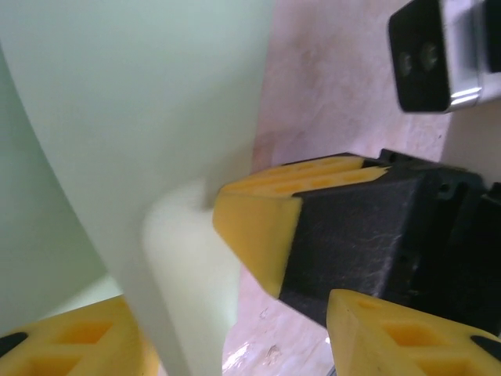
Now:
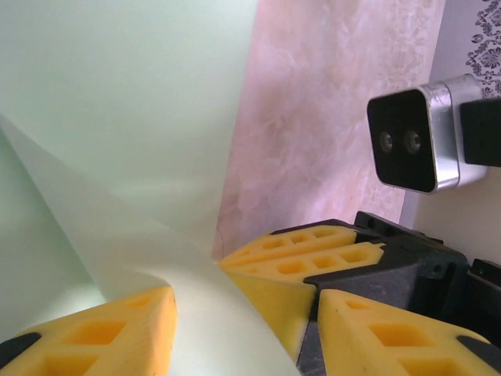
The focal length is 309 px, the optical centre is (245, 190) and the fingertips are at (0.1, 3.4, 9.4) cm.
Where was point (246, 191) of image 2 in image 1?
[281, 126]
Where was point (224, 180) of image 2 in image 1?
[257, 113]
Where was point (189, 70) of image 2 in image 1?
out of view
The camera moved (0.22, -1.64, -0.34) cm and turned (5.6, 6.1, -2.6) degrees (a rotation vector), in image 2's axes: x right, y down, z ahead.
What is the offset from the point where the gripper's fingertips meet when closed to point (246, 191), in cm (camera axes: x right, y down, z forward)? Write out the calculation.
In image 1: (281, 126)
Lens distortion: small
With the camera's turn undone = (281, 126) rotated by (-5.6, -6.1, 2.6) degrees = (250, 158)
Parallax in y = 158 − 191 = -33 px
Pixels from centre = 158 − 190 = -32 px
Depth = (focal length × move down − pixels from centre × move ahead) / parallax = (309 × (-1.64) − (-32) × (-0.34)) / (-33) = (-506.76 − 10.88) / (-33) = -517.64 / (-33) = 15.7 cm
Right of the camera = (x − centre x) × depth / focal length = (246 − 245) × 15.7 / 309 = 0.1 cm
Down from the camera = (y − centre y) × depth / focal length = (191 − 190) × 15.7 / 309 = 0.1 cm
From the fingertips = (right, down, depth) − fingertips = (0.1, 0.1, 15.7) − (0.1, 3.4, 9.4) = (0.0, -3.3, 6.3) cm
If I closed now, would that point be between the fingertips? no
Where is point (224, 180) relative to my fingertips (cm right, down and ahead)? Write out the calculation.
In image 1: (257, 113)
Lens distortion: small
With the camera's turn undone = (257, 113) rotated by (-5.6, -6.1, 2.6) degrees = (227, 144)
Parallax in y = 144 − 180 = -36 px
Pixels from centre = 144 − 190 = -46 px
Depth = (focal length × move down − pixels from centre × move ahead) / parallax = (309 × (-1.64) − (-46) × (-0.34)) / (-36) = (-506.76 − 15.64) / (-36) = -522.4 / (-36) = 14.5 cm
Right of the camera = (x − centre x) × depth / focal length = (224 − 245) × 14.5 / 309 = -1.0 cm
Down from the camera = (y − centre y) × depth / focal length = (180 − 190) × 14.5 / 309 = -0.5 cm
From the fingertips = (right, down, depth) − fingertips = (-1.0, -0.5, 14.5) − (0.1, 3.4, 9.4) = (-1.1, -3.9, 5.1) cm
If I closed now, would that point be between the fingertips? no
